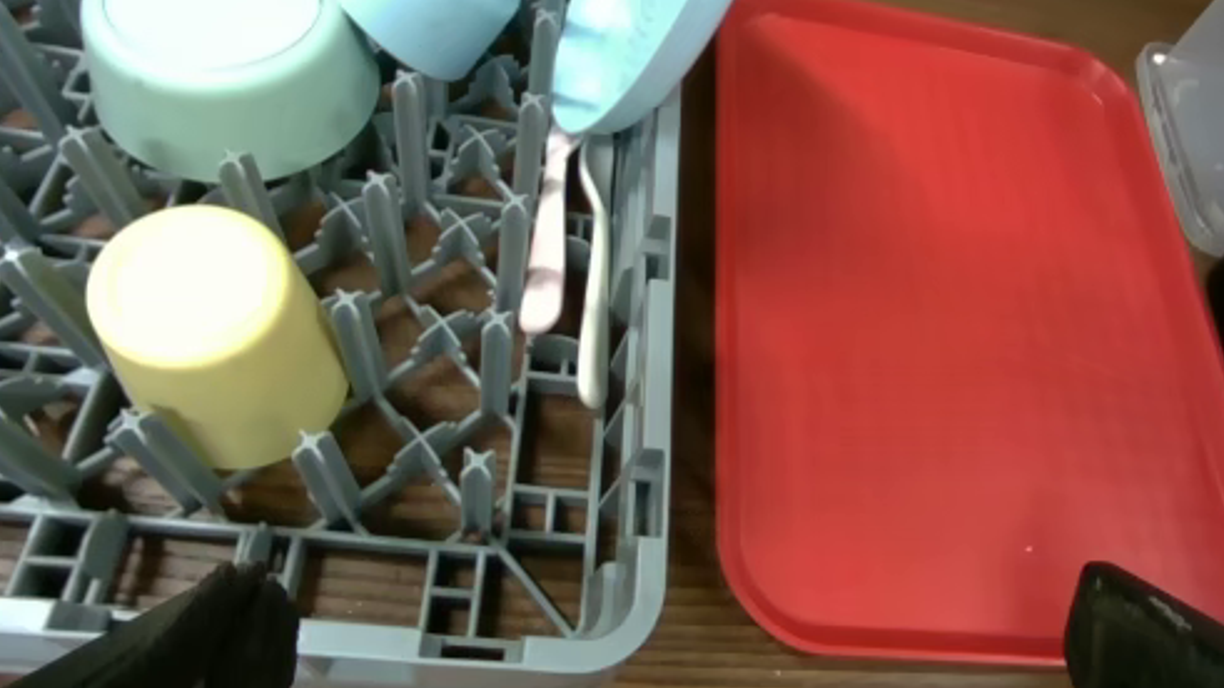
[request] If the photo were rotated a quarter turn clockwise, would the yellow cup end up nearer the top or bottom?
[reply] Top
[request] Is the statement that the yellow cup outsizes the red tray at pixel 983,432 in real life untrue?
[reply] Yes
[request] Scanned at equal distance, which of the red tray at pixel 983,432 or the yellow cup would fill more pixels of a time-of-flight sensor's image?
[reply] The red tray
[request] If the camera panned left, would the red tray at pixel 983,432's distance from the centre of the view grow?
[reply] Yes
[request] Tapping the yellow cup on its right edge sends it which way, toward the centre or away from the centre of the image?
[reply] Away from the centre
